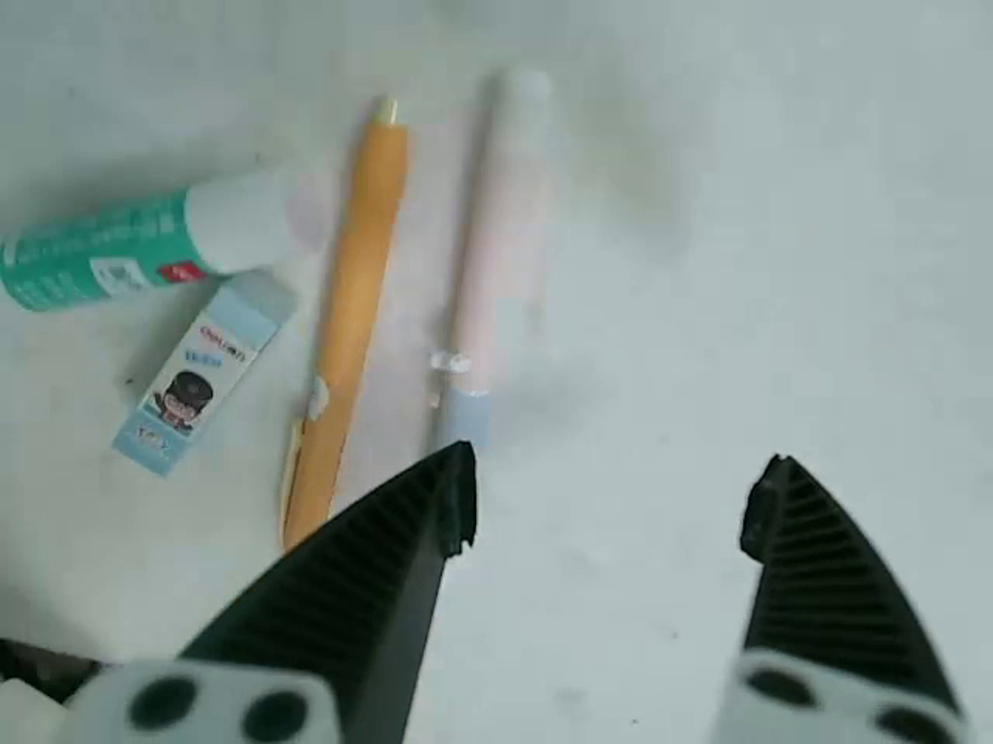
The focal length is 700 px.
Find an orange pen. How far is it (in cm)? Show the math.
Location: (349, 296)
Opposite edges: (320, 321), (375, 332)
Apparent size = √((375 − 320)² + (332 − 321)²) = 56 px
Actual size ≈ 1.4 cm
Distance from the camera = focal length × actual size ÷ apparent size = 700 × 1.4 ÷ 56 = 17.5 cm
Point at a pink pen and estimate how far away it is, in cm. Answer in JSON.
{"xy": [497, 250], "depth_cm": 16.2}
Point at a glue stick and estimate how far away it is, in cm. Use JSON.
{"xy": [141, 250], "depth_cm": 14.8}
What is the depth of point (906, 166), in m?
0.150
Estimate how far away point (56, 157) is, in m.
0.157
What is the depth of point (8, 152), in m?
0.156
